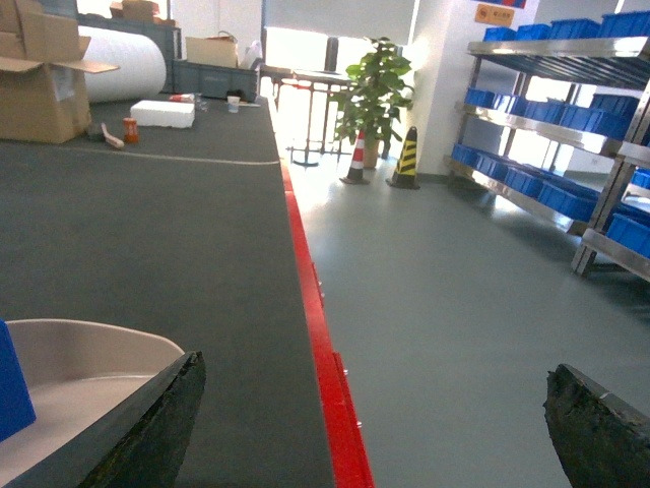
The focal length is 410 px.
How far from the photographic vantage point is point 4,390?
26.4 centimetres

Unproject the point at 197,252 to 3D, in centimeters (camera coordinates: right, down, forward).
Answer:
(-26.4, 0.2, 79.3)

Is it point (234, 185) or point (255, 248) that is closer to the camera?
point (255, 248)

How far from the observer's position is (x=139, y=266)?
0.718 meters

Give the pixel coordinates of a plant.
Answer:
(379,86)

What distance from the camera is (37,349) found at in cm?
30.7

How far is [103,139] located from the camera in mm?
1454

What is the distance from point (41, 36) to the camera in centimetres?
119.0

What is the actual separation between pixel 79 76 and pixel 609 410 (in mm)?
1764

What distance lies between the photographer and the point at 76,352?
0.319m

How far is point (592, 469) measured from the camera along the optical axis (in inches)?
3.07

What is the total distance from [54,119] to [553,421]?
5.255ft

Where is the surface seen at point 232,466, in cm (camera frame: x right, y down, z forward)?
(-9.8, 21.0, 39.4)

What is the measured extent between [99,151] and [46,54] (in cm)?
30.2

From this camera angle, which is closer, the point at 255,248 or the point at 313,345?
the point at 313,345

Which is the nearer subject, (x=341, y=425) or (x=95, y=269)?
(x=341, y=425)

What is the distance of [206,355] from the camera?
53.5 centimetres

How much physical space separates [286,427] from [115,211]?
70.1 centimetres
